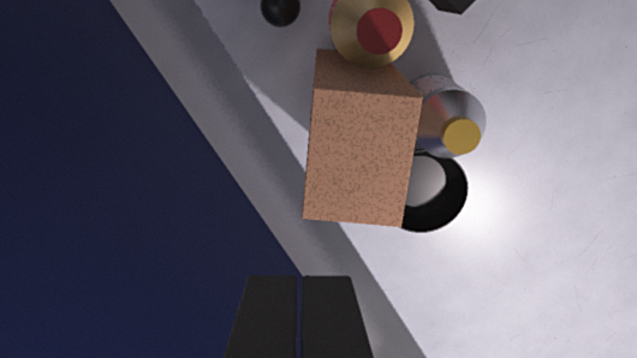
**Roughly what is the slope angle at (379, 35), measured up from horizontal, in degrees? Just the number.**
0

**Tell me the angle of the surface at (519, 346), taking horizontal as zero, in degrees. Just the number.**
0

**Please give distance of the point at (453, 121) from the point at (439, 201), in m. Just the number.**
0.178

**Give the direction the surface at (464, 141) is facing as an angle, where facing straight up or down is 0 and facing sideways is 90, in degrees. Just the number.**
0

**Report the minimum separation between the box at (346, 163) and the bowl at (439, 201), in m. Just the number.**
0.025

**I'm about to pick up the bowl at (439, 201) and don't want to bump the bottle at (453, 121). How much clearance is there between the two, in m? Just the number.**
0.010

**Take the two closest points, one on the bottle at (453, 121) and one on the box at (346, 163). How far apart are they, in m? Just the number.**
0.025

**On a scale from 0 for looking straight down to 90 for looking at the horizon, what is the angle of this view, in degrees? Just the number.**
20

